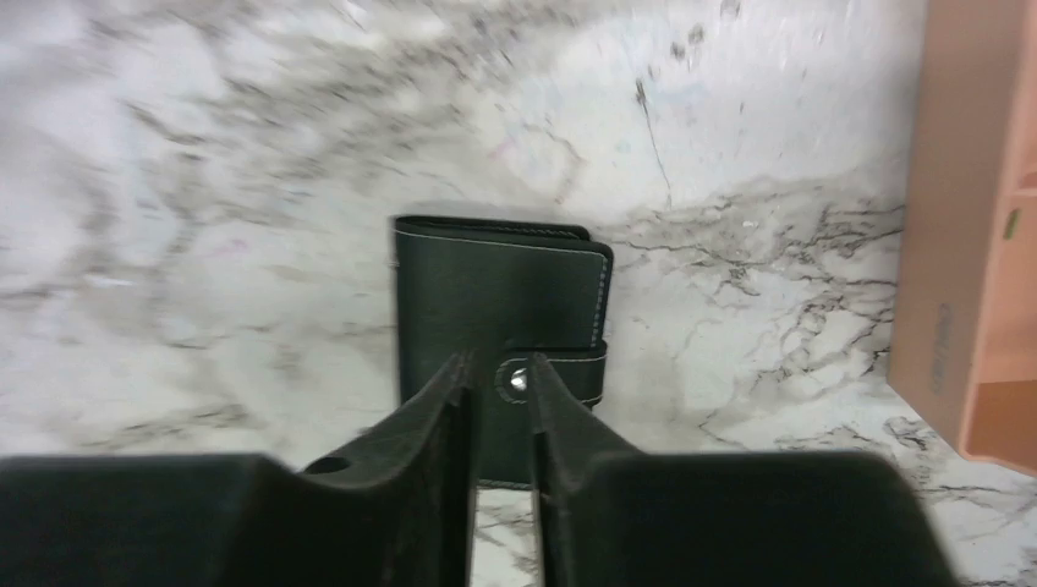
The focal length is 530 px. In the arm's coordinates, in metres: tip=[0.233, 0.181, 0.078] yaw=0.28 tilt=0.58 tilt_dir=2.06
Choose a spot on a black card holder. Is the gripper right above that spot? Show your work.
Black card holder: pixel (501, 281)
Where the gripper would land: (523, 314)
Offset right in the picture ~ -0.008 m
Offset up in the picture ~ 0.012 m
Picture right, in the arm's axes = (cos(yaw), sin(yaw)) = (cos(0.28), sin(0.28)) = (0.961, 0.276)
Picture up, in the arm's axes = (-sin(yaw), cos(yaw)) = (-0.276, 0.961)
Move = offset right * picture right + offset up * picture up = -0.008 * (0.961, 0.276) + 0.012 * (-0.276, 0.961) = (-0.011, 0.009) m
Goal = tip + move = (0.233, 0.181) + (-0.011, 0.009) = (0.222, 0.190) m
Distance to move = sqrt((-0.011)**2 + 0.009**2) = 0.014 m
Lined up (within 0.02 m)? 0.014 < 0.02, so yes
